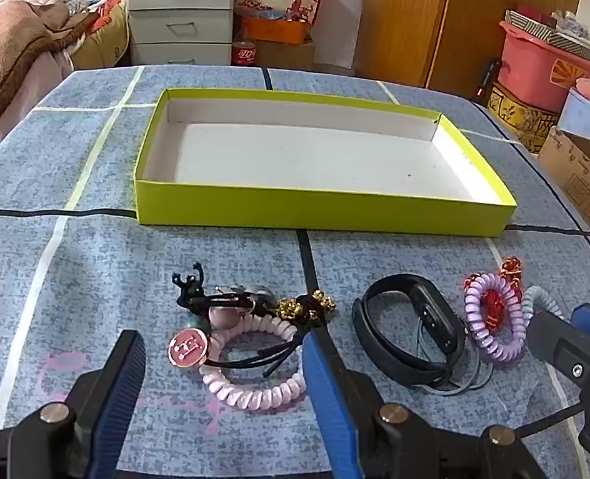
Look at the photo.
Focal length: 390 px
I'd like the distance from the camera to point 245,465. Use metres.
It's about 0.137m away.
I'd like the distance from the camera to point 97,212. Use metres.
It's about 0.225m away.
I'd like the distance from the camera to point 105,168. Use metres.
It's about 0.264m away.
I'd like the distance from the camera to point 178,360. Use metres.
It's about 0.160m away.
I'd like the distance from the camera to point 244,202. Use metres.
It's about 0.226m away.
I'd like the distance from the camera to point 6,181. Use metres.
It's about 0.234m away.
